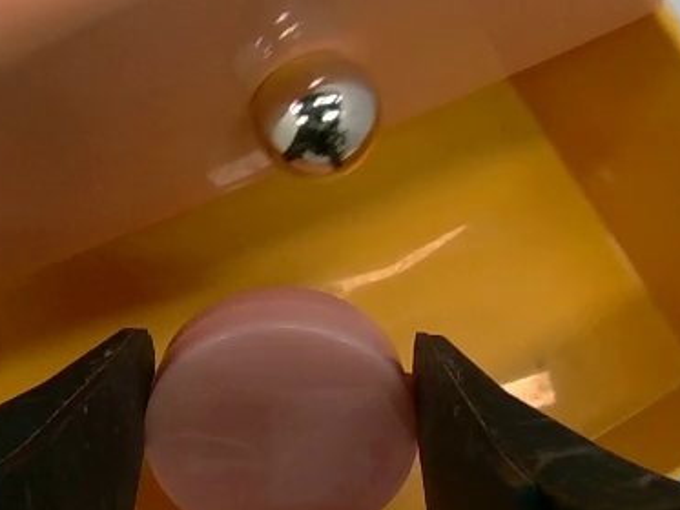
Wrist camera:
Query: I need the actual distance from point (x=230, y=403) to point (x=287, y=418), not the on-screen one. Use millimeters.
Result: about 11 mm
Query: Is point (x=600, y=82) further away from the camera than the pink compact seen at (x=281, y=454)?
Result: yep
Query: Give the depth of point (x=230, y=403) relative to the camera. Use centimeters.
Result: about 13.5 cm
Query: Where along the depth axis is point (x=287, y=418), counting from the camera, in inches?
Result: about 5.4 in
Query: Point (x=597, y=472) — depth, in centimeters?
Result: about 7.7 cm
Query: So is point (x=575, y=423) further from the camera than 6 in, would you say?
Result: yep
